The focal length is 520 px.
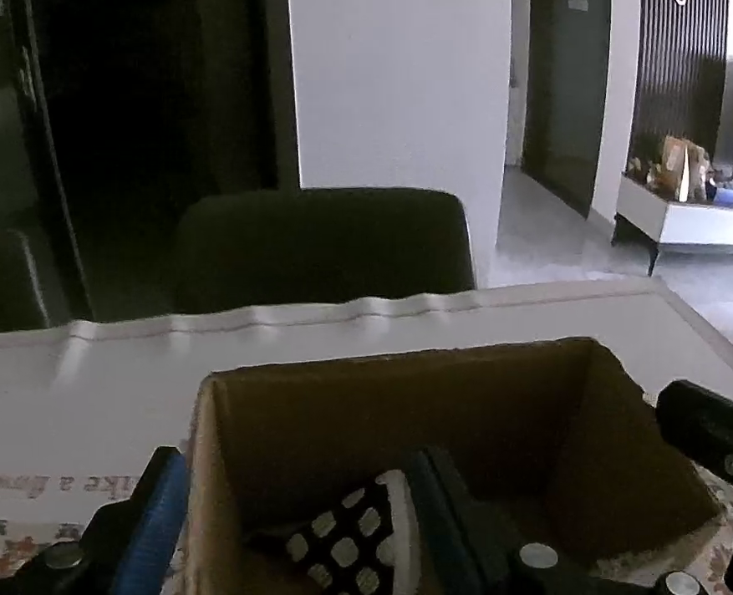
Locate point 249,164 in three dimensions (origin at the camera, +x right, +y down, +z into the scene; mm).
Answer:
(-344, -405, 1484)

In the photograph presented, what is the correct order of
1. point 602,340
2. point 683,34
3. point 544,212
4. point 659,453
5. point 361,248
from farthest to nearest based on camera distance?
point 544,212 → point 683,34 → point 361,248 → point 602,340 → point 659,453

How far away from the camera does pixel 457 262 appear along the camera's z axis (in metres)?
0.64

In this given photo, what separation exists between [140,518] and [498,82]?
1.46m

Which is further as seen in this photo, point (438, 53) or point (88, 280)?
point (88, 280)

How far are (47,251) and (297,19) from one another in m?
1.06

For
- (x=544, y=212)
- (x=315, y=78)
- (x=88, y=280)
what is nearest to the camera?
(x=315, y=78)

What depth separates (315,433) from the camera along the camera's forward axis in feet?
0.94

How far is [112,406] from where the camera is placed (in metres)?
0.45

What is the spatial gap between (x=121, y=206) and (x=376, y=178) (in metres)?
0.79

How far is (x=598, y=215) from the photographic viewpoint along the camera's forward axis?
2.71 meters

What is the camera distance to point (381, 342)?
0.55 meters

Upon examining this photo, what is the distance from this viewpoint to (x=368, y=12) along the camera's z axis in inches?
46.04

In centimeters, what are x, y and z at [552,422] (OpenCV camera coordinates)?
(12.5, 8.0, 31.9)

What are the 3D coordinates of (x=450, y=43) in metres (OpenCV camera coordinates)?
(0.242, -0.678, 1.250)

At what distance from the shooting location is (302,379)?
26.8 cm

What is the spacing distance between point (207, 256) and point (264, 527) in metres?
0.37

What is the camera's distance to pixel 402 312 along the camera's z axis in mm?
594

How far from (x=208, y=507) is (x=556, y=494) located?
25.3 cm

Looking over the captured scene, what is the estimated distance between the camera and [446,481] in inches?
4.07

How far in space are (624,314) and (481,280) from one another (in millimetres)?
1060

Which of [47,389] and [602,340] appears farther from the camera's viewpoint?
[602,340]

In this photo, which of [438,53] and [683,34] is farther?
[683,34]
